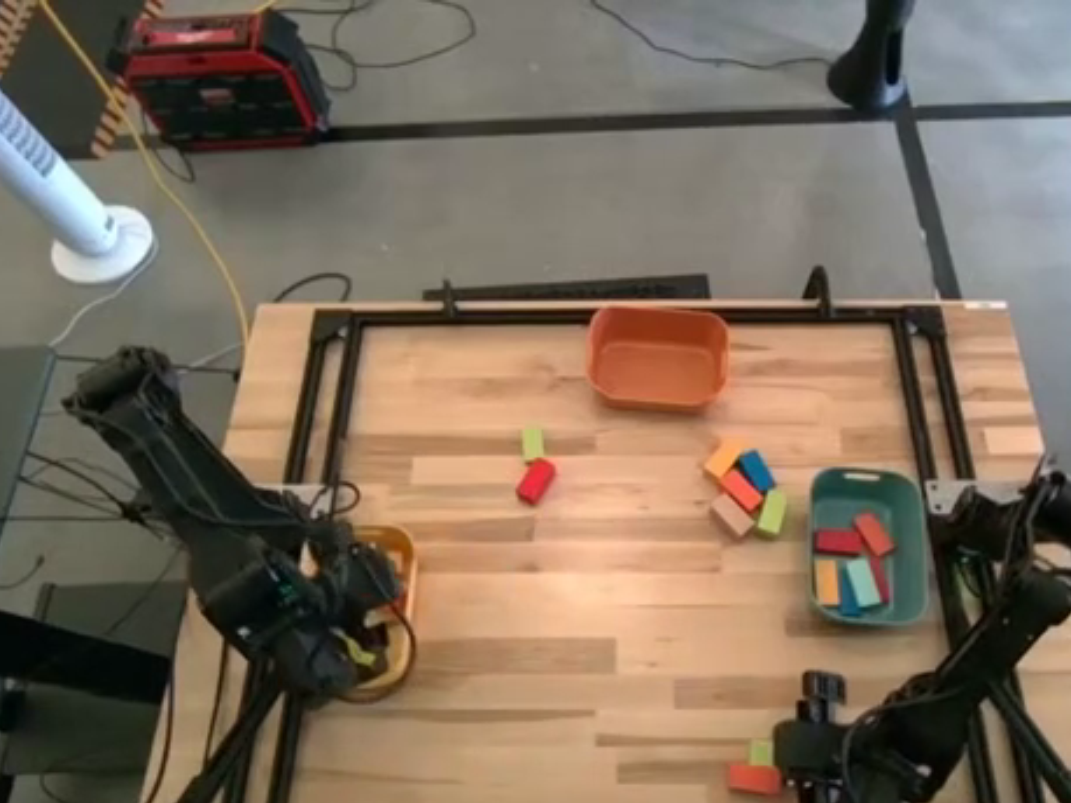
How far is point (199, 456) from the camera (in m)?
0.81
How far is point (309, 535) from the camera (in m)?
0.84
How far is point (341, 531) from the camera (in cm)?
83.2
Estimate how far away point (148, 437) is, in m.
0.67
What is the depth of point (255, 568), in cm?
65.5
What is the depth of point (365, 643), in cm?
80.8
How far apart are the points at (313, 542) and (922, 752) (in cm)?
67.2
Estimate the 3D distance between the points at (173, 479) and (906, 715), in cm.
71.1
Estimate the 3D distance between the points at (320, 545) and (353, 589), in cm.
8.8
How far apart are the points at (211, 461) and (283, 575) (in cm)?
22.7
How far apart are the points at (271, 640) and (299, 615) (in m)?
0.03
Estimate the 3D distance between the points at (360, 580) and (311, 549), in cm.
9.7
